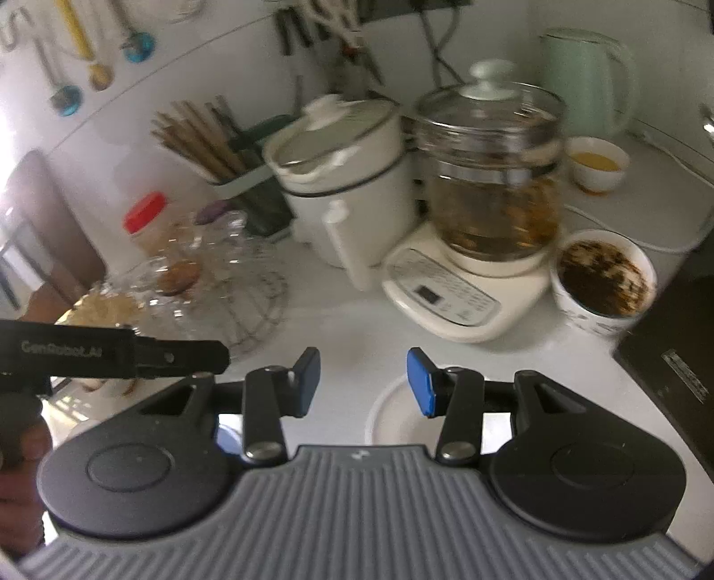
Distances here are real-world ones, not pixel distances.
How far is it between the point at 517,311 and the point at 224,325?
0.346 meters

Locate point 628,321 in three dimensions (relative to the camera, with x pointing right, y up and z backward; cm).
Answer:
(24.6, -4.2, -23.2)

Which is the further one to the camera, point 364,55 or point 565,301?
point 364,55

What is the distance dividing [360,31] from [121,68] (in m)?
0.396

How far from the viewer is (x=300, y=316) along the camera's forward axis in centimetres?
42.4

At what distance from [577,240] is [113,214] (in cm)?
73.0

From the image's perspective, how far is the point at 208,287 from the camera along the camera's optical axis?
1.166 feet

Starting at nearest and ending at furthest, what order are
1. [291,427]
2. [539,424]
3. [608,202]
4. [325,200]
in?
[539,424] < [291,427] < [325,200] < [608,202]

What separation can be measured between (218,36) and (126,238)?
405 millimetres

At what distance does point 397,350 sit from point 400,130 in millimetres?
253

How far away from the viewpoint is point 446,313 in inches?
12.83

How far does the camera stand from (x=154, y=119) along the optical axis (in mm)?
431

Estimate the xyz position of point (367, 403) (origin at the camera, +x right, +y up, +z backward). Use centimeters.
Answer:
(0.5, -12.9, -32.0)

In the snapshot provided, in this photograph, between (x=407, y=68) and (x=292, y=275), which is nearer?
(x=292, y=275)

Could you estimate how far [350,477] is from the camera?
50mm

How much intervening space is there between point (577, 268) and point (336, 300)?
0.991 ft

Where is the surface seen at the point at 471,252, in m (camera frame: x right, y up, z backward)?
(0.112, 0.026, -0.330)

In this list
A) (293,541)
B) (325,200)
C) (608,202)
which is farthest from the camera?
(608,202)

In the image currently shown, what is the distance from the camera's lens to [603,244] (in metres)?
0.304

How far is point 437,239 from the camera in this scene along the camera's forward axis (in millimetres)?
402

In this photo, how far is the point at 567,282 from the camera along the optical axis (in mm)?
320

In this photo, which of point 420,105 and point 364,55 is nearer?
point 420,105

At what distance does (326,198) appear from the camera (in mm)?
360
